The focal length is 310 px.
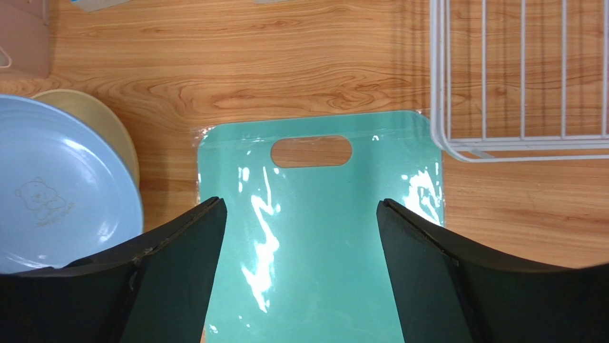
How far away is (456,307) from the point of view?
0.240 ft

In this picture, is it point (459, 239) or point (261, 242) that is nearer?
point (459, 239)

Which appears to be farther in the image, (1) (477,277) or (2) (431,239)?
(2) (431,239)

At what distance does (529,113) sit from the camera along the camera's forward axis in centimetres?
27.6

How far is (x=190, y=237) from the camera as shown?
0.106 metres

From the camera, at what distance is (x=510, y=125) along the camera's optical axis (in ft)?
0.917

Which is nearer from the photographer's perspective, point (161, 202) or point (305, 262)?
point (305, 262)

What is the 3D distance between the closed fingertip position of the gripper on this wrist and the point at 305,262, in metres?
0.185

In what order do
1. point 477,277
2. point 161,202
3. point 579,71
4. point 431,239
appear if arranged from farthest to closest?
point 161,202, point 579,71, point 431,239, point 477,277

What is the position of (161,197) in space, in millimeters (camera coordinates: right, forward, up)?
(-159, 349, -31)

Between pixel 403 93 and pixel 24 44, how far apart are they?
0.426m

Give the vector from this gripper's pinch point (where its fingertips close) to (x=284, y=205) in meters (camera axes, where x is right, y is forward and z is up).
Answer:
(-0.016, 0.172, -0.019)

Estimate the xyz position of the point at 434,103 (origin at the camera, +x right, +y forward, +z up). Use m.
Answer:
(0.127, 0.291, 0.064)

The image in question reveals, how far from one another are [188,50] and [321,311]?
0.317 meters

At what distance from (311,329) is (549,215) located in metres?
0.251

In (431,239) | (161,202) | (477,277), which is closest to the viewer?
(477,277)

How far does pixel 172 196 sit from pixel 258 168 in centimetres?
10.7

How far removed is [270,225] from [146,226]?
0.150 metres

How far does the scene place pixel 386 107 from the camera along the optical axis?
0.987 feet

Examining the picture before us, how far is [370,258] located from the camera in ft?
0.998

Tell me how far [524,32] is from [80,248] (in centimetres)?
48.5

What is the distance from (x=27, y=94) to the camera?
385 mm

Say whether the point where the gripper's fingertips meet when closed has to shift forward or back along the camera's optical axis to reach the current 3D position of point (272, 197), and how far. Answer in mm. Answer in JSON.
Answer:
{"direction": "forward", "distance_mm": 174}

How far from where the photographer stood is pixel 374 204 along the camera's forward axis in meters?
0.303

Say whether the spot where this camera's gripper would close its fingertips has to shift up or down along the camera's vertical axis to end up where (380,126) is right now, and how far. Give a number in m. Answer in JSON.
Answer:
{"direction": "up", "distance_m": 0.060}

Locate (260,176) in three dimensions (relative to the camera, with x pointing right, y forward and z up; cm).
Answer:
(-4.2, 32.6, -0.7)

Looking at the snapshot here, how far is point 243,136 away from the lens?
330mm
